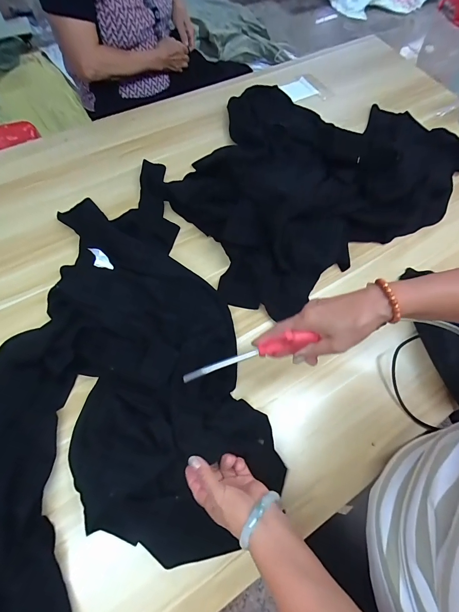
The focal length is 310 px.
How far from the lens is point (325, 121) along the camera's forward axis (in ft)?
2.81

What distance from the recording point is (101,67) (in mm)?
844

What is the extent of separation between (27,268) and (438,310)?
70.2cm

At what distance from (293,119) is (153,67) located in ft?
1.58

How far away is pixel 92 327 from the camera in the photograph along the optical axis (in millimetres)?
499

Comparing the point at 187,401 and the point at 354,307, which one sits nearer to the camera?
the point at 354,307

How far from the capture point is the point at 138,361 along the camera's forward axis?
1.644 ft

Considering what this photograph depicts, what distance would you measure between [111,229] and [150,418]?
0.37m

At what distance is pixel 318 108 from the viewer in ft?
2.86

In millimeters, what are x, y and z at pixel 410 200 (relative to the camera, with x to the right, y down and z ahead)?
(363, -211, 616)

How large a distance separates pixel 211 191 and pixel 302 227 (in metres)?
0.20

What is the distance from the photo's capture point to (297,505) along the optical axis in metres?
0.47

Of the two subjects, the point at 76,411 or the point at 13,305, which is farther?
the point at 13,305

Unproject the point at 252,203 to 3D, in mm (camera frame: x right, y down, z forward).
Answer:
(46, -204, 610)

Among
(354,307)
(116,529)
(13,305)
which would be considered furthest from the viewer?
(13,305)

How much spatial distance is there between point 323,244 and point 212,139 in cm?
41.7

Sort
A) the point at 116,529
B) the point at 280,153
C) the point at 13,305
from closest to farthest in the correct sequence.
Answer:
the point at 116,529
the point at 13,305
the point at 280,153

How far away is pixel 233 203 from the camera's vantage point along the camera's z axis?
627 mm

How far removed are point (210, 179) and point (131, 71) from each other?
53.6cm

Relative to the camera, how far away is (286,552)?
334 millimetres

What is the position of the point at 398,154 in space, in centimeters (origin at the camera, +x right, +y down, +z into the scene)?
(33.6, -30.2, 61.2)

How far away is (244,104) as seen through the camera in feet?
2.47
